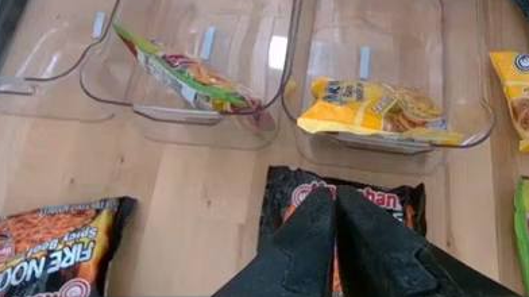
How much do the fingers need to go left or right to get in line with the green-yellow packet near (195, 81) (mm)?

Centering the tool tip on the green-yellow packet near (195, 81) calls for a sideways translation of 88 mm left.

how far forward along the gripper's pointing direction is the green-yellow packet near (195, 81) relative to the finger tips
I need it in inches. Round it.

Projected onto the approach axis, the distance from the fingertips to the green-yellow packet near (195, 81) comes to 9 in.

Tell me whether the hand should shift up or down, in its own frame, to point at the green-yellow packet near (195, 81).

In the gripper frame, pointing straight at the green-yellow packet near (195, 81) requires the gripper to move down.

